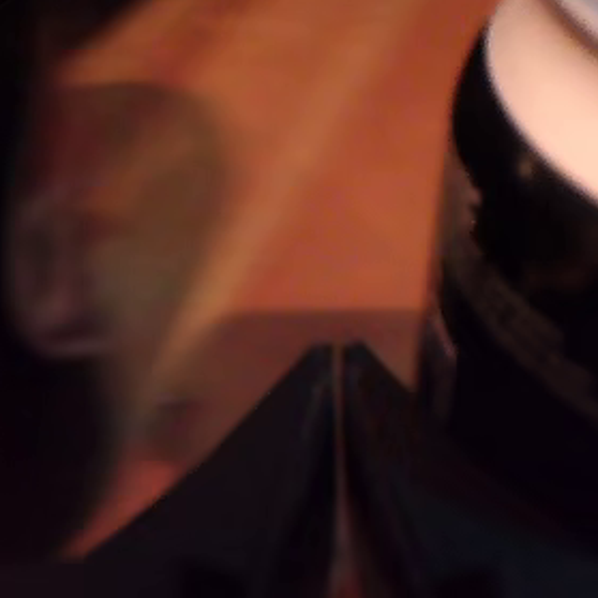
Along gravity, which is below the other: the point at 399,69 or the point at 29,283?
the point at 399,69
